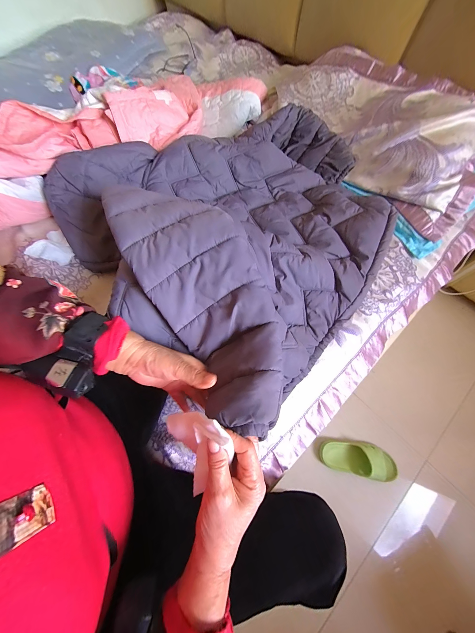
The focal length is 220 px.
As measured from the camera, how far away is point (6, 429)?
188 millimetres

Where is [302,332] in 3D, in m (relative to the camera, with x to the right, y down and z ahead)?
(0.136, 0.034, 0.455)

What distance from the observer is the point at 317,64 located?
709 millimetres

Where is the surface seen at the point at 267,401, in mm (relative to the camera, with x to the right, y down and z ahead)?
(35, 101, 258)

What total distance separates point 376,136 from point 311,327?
0.575 metres

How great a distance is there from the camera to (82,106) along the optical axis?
56.8 cm

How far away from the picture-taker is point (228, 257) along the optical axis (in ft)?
1.032

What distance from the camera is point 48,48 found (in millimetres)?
818

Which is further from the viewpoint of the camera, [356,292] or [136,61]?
[136,61]

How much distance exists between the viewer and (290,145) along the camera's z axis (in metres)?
0.656

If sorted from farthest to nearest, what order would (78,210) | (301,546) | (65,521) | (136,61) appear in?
(136,61), (78,210), (301,546), (65,521)

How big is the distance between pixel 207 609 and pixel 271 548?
8.57 inches

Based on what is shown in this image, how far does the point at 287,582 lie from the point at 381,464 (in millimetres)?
539

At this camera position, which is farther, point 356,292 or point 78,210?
point 78,210

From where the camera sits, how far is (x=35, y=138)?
524mm

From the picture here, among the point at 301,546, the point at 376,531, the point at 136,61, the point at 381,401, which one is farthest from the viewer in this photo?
the point at 136,61

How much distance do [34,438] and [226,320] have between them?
23.5cm

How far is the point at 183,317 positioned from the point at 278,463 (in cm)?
34.7

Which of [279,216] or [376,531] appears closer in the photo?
[279,216]

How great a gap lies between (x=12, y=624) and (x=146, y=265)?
1.042ft

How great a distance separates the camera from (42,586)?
15.3cm

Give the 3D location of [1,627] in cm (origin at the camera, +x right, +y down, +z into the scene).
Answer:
(-14.2, 18.7, 13.1)

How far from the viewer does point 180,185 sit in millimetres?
577
